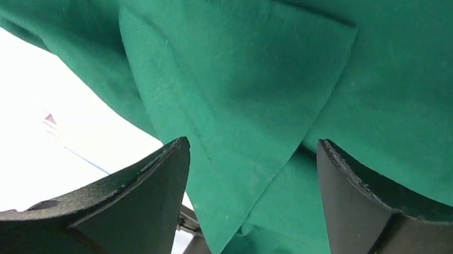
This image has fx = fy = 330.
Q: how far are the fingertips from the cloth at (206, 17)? Around 5.9 cm
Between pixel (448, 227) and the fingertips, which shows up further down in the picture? Pixel (448, 227)
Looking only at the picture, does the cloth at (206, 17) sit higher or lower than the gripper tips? Higher
